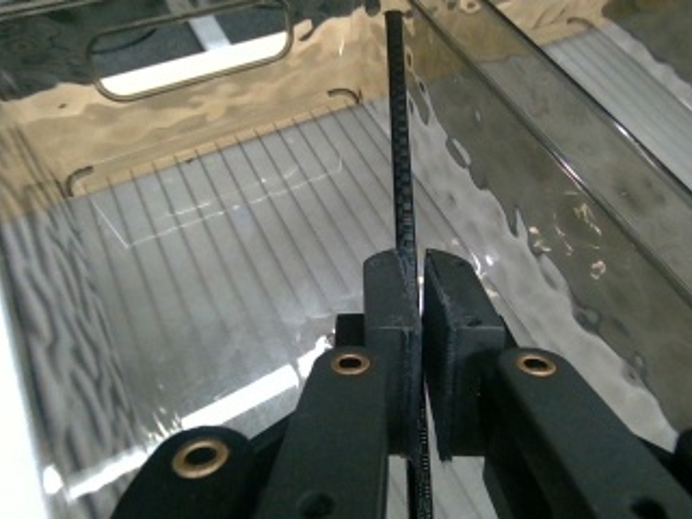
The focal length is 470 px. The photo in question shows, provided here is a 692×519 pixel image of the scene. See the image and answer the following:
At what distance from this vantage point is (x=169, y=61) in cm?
20.3

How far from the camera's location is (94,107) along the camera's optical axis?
0.203 meters

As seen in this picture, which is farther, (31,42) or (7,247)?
(31,42)

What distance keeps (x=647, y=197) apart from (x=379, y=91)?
145mm

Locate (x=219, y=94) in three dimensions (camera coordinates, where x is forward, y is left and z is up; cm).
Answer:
(22.3, 5.9, 7.8)

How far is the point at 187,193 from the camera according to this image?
219mm

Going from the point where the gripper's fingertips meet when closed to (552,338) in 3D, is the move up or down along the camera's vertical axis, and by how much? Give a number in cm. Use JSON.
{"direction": "down", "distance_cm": 2.4}

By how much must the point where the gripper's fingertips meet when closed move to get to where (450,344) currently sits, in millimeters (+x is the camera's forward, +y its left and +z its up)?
(-36, -1, -7)

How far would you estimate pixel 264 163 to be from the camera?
0.228m

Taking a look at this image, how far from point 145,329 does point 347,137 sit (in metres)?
0.129

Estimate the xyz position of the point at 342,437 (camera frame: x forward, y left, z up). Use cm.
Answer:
(5.7, 0.0, -2.2)

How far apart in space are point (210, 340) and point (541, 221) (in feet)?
0.433

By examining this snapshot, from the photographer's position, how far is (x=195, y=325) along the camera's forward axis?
190 mm

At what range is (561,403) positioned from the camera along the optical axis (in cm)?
6.1

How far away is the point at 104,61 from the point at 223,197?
2.75 inches

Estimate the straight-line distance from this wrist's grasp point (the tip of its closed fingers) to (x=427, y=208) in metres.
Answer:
0.111

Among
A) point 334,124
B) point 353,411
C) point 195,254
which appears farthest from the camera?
point 334,124

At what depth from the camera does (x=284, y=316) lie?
0.192 meters

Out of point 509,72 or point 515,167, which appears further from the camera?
point 509,72

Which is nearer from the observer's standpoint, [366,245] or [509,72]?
[509,72]

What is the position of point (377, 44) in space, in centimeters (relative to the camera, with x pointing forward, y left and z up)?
(22.5, -1.5, 10.4)

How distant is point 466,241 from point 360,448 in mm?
165

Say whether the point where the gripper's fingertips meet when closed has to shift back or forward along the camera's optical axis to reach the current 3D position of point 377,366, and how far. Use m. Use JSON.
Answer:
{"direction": "back", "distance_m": 0.043}

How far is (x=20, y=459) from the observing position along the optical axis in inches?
6.55

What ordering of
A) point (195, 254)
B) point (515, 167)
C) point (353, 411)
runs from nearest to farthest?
point (353, 411)
point (515, 167)
point (195, 254)

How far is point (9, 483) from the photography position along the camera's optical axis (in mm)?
163
